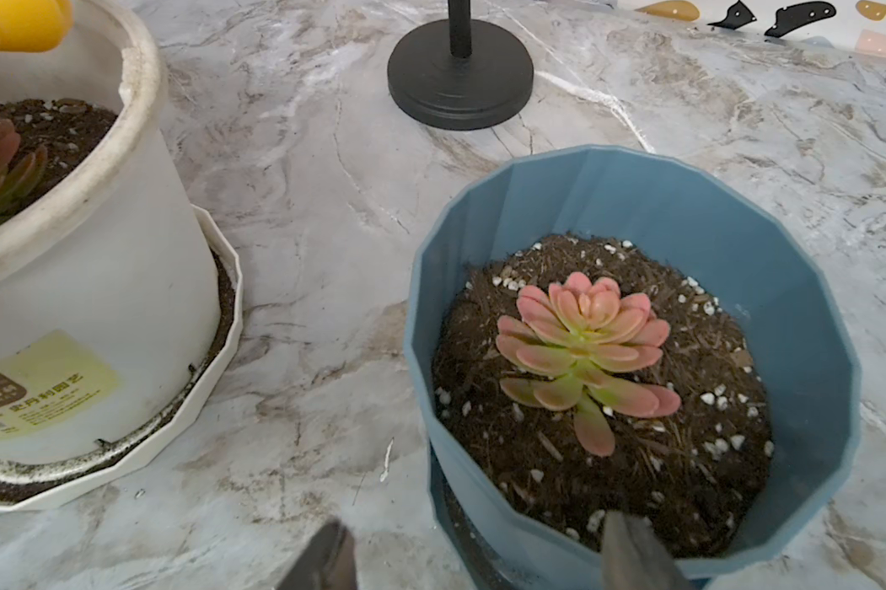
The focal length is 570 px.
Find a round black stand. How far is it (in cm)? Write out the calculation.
Location: (454, 93)
Endpoints: (388, 75), (532, 75)
Size in the image = 532 - 388 = 144 px
Real size ≈ 10.6 cm
Distance from the camera = focal length · real size / size in the image = 570 · 10.6 / 144 = 42.0 cm
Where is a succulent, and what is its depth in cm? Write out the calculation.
Location: (583, 331)
Endpoints: (517, 304), (672, 412)
Size in the image = √((672 - 517)² + (412 - 304)²) = 189 px
Real size ≈ 6.3 cm
Distance from the camera = focal length · real size / size in the image = 570 · 6.3 / 189 = 19.0 cm
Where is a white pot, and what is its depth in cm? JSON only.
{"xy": [44, 339], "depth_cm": 19.9}
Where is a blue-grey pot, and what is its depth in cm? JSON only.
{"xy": [583, 191], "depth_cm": 23.3}
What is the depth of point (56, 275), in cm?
18.7
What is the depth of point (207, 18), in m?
0.471
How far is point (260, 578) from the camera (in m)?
0.238
